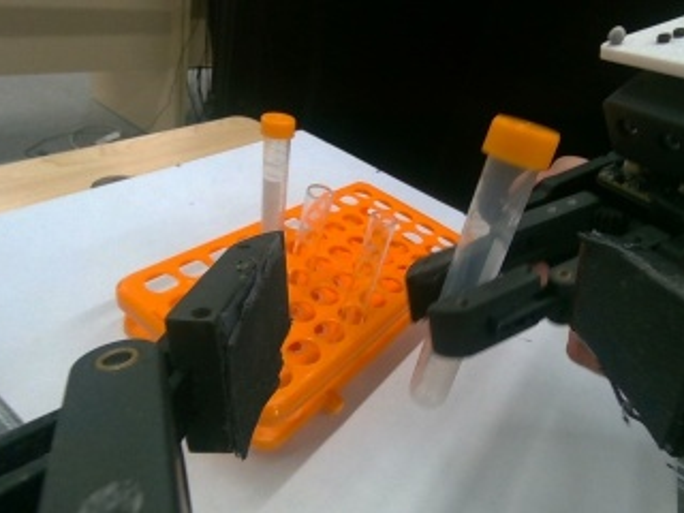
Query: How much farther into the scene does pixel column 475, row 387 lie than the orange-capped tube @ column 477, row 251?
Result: Pixel column 475, row 387 is farther by 6.8 inches.
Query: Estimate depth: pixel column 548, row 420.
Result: It's about 12.2 inches away.
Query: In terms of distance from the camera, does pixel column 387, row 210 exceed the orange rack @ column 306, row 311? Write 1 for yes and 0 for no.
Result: 1
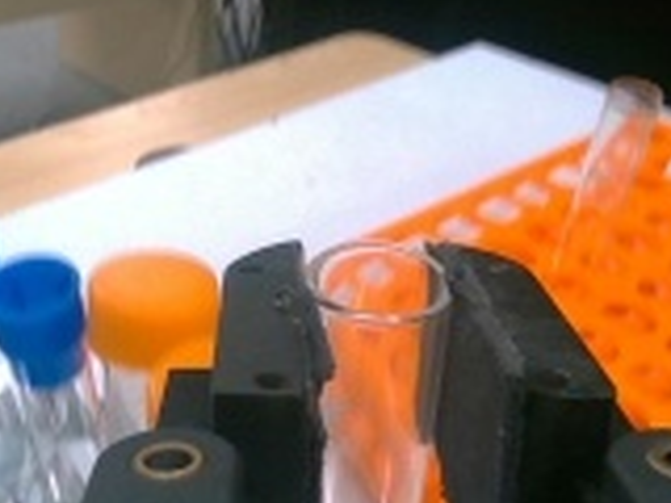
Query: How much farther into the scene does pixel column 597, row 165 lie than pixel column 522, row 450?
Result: Pixel column 597, row 165 is farther by 7.5 inches.
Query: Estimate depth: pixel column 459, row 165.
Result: It's about 18.8 inches away.
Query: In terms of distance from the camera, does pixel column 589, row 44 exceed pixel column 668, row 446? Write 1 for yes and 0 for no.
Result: 1
